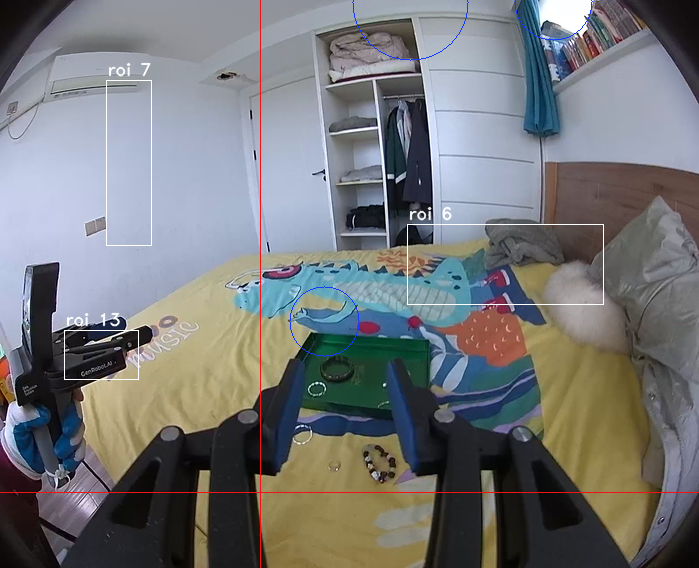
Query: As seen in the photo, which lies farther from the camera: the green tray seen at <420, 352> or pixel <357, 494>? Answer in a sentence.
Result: The green tray seen at <420, 352> is more distant.
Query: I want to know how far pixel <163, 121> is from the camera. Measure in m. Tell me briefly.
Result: Close to 1.44 meters.
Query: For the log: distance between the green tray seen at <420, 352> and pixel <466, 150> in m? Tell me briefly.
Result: Somewhere around 1.37 meters.
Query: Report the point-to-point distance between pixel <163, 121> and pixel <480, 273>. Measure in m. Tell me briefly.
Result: Somewhere around 2.44 meters.
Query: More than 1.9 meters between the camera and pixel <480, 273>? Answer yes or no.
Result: No.
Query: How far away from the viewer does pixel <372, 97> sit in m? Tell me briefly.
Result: 1.72 meters, roughly.
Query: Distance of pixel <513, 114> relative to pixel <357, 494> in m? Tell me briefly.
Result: Best guess: 1.90 meters.
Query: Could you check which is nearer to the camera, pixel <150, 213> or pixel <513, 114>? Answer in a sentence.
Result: It looks like pixel <513, 114> is nearer.
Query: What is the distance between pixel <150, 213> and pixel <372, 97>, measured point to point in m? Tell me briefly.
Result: About 1.95 meters apart.
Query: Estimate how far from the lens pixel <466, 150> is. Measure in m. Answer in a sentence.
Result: The camera is 1.34 meters from pixel <466, 150>.
